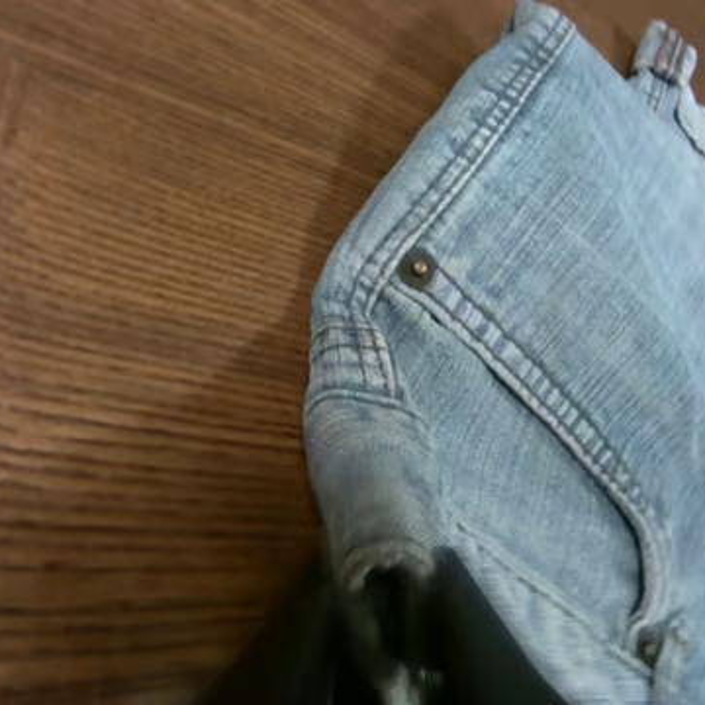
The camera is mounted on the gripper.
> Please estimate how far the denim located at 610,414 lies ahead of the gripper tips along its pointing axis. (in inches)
It's 3.3 inches.
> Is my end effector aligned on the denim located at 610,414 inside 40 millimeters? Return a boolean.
false
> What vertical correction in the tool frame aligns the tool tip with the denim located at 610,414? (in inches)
You'd move 0.9 inches down.
